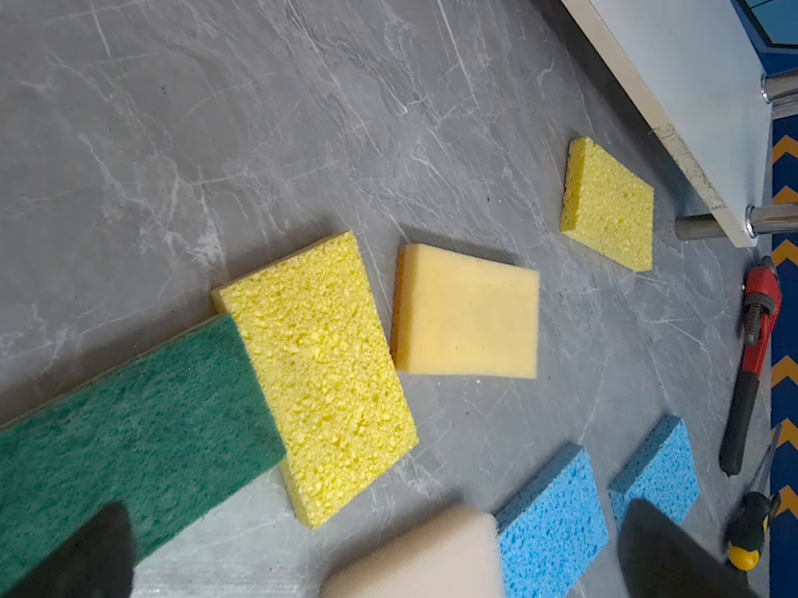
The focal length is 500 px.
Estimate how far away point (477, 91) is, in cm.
35.7
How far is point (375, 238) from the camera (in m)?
0.294
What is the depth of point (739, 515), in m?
0.568
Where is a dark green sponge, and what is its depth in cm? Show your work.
Pixel: (160, 437)
Opposite edges: (67, 393), (149, 552)
Size in pixels = √((149 − 67)² + (552 − 393)²) = 179 px
Real size ≈ 6.7 cm
Depth = focal length × real size / size in pixels = 500 × 6.7 / 179 = 18.7 cm
